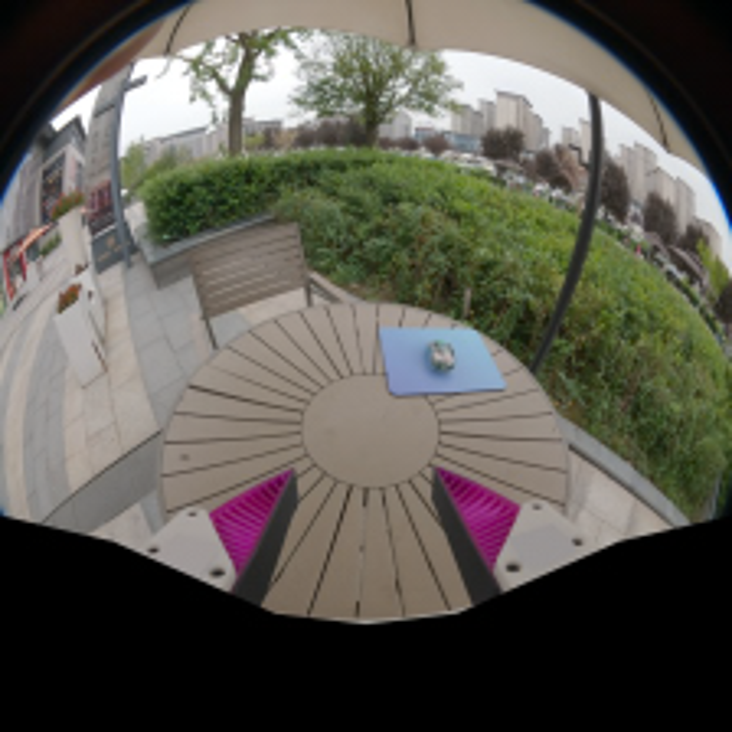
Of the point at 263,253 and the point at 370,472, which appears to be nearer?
the point at 370,472

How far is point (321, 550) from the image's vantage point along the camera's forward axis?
330mm

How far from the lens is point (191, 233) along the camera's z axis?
8.277 ft

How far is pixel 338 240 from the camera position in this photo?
230.7cm

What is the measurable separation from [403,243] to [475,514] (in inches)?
87.27

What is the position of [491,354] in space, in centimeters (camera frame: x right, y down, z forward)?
(30.6, -2.6, 65.3)

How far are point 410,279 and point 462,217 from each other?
0.73m

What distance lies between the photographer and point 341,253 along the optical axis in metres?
2.36

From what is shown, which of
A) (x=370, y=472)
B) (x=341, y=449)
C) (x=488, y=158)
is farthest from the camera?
(x=488, y=158)

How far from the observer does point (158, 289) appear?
2.35m

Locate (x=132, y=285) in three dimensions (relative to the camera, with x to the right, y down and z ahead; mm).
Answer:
(-2839, -959, 2460)

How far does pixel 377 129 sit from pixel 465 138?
68.97 inches

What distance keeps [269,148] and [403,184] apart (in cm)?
320.6

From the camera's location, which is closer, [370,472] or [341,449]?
[370,472]

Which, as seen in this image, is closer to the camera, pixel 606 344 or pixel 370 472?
pixel 370 472

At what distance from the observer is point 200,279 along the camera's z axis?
3.061ft

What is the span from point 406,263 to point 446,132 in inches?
177.29

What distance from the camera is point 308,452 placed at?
448 mm

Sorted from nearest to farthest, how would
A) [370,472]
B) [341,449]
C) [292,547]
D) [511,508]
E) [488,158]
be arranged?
[511,508], [292,547], [370,472], [341,449], [488,158]

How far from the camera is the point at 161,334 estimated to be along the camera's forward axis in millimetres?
1815

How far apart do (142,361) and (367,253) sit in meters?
1.99

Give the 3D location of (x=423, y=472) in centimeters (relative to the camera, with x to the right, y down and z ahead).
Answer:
(9.1, 17.2, 43.2)

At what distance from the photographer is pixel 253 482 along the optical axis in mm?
400
